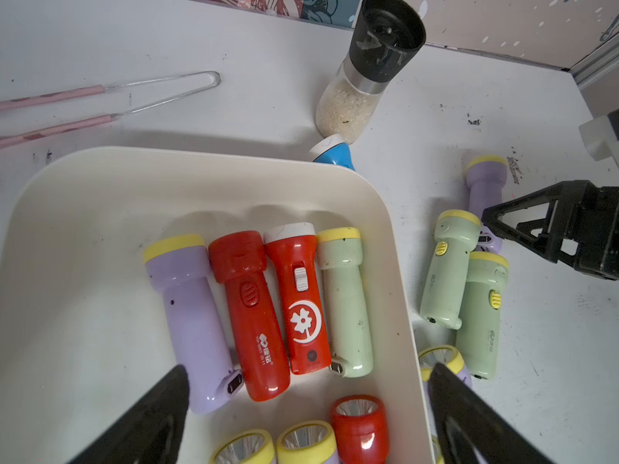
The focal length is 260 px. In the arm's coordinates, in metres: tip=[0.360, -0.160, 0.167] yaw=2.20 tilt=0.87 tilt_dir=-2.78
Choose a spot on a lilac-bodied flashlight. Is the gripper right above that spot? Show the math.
Lilac-bodied flashlight: pixel (188, 321)
Where the gripper would land: (264, 353)
Offset right in the picture: about -0.056 m
Offset up in the picture: about 0.021 m
Picture right, in the arm's axes = (cos(yaw), sin(yaw)) = (cos(2.20), sin(2.20)) = (-0.589, 0.808)
Picture up, in the arm's axes = (-sin(yaw), cos(yaw)) = (-0.808, -0.589)
Move = offset right * picture right + offset up * picture up = -0.056 * (-0.589, 0.808) + 0.021 * (-0.808, -0.589) = (0.016, -0.058) m
Target = tip + move = (0.360, -0.160) + (0.016, -0.058) = (0.376, -0.218) m
Length of the move = sqrt(0.016^2 + (-0.058)^2) = 0.060 m
Lined up (within 0.02 m)? 0.060 >= 0.02, so no
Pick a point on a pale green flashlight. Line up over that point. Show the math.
Pale green flashlight: pixel (346, 305)
Where the gripper would land: (264, 353)
Offset right in the picture: about 0.069 m
Offset up in the picture: about 0.034 m
Picture right, in the arm's axes = (cos(yaw), sin(yaw)) = (cos(2.20), sin(2.20)) = (-0.589, 0.808)
Picture up, in the arm's axes = (-sin(yaw), cos(yaw)) = (-0.808, -0.589)
Move = offset right * picture right + offset up * picture up = 0.069 * (-0.589, 0.808) + 0.034 * (-0.808, -0.589) = (-0.068, 0.036) m
Target = tip + move = (0.360, -0.160) + (-0.068, 0.036) = (0.292, -0.124) m
Length of the move = sqrt((-0.068)^2 + 0.036^2) = 0.077 m
Lined up already (within 0.02 m)? 0.077 >= 0.02, so no
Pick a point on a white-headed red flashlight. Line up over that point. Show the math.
White-headed red flashlight: pixel (301, 305)
Where the gripper would land: (264, 353)
Offset right in the picture: about 0.029 m
Offset up in the picture: about 0.033 m
Picture right, in the arm's axes = (cos(yaw), sin(yaw)) = (cos(2.20), sin(2.20)) = (-0.589, 0.808)
Picture up, in the arm's axes = (-sin(yaw), cos(yaw)) = (-0.808, -0.589)
Move = offset right * picture right + offset up * picture up = 0.029 * (-0.589, 0.808) + 0.033 * (-0.808, -0.589) = (-0.044, 0.004) m
Target = tip + move = (0.360, -0.160) + (-0.044, 0.004) = (0.316, -0.156) m
Length of the move = sqrt((-0.044)^2 + 0.004^2) = 0.044 m
Lined up already (within 0.02 m)? 0.044 >= 0.02, so no
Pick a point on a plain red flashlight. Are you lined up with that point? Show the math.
Plain red flashlight: pixel (249, 317)
Where the gripper would land: (264, 353)
Offset right in the picture: about -0.012 m
Offset up in the picture: about 0.024 m
Picture right, in the arm's axes = (cos(yaw), sin(yaw)) = (cos(2.20), sin(2.20)) = (-0.589, 0.808)
Picture up, in the arm's axes = (-sin(yaw), cos(yaw)) = (-0.808, -0.589)
Move = offset right * picture right + offset up * picture up = -0.012 * (-0.589, 0.808) + 0.024 * (-0.808, -0.589) = (-0.012, -0.024) m
Target = tip + move = (0.360, -0.160) + (-0.012, -0.024) = (0.348, -0.184) m
Length of the move = sqrt((-0.012)^2 + (-0.024)^2) = 0.027 m
Lined up (within 0.02 m)? 0.027 >= 0.02, so no
